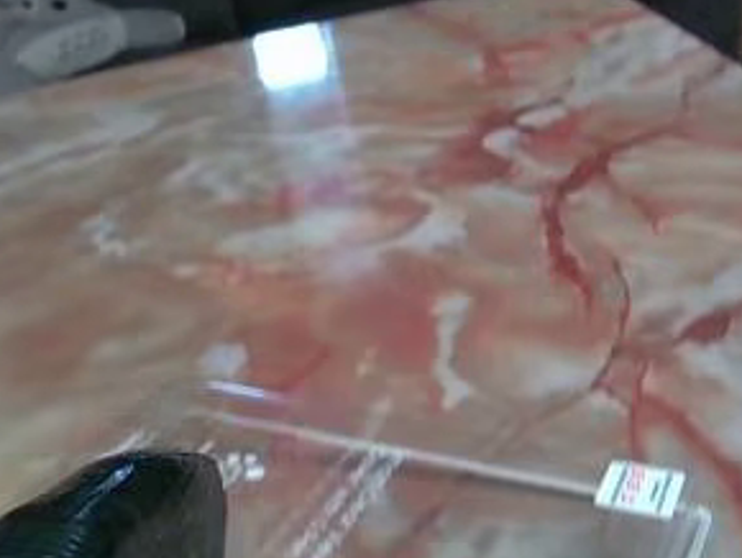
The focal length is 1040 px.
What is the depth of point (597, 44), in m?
0.630
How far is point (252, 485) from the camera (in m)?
0.312
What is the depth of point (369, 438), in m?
0.323
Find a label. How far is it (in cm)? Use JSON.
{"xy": [648, 490], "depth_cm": 28.2}
